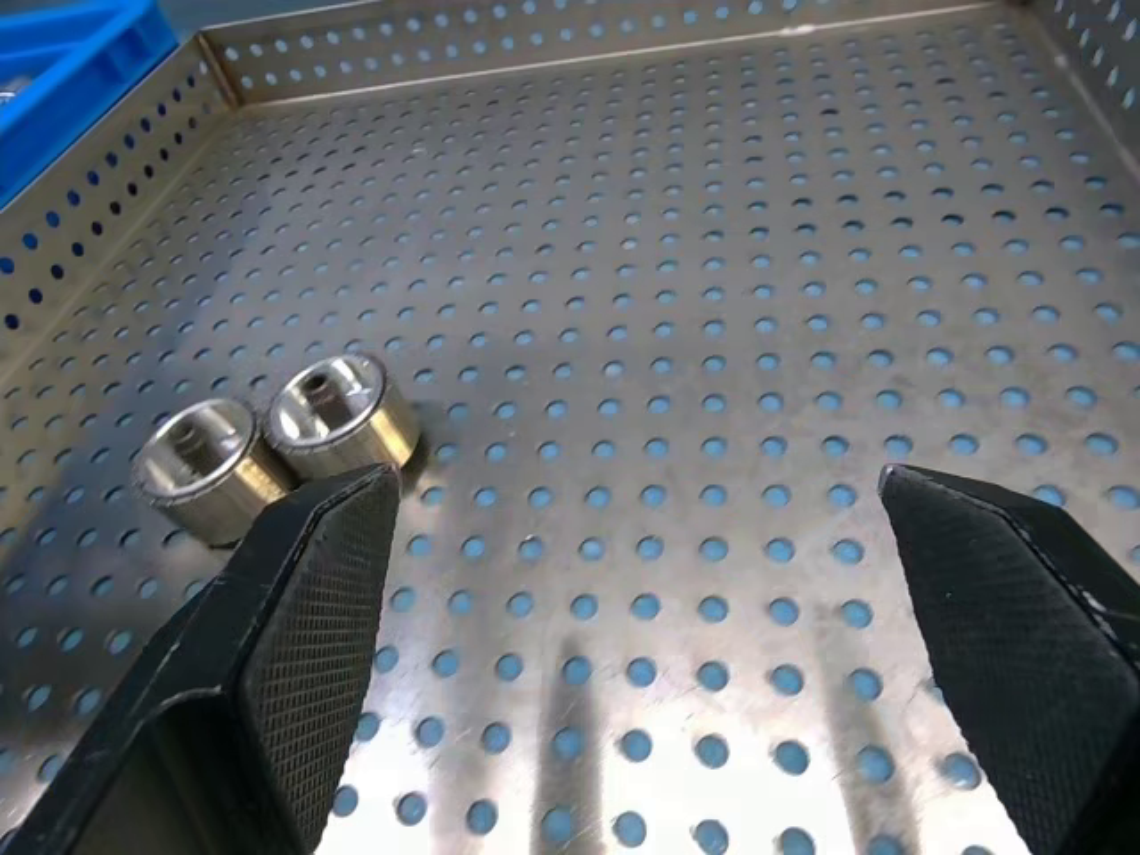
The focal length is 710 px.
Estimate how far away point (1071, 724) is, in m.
0.064
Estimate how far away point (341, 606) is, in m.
0.079
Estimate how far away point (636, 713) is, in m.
0.148
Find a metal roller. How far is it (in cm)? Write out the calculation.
Location: (207, 471)
Edges: (167, 514), (257, 427)
Apparent size = sqrt((257 - 167)^2 + (514 - 427)^2) = 125 px
True size: about 3.2 cm
Distance = focal length * true size / apparent size = 710 * 3.2 / 125 = 18.2 cm
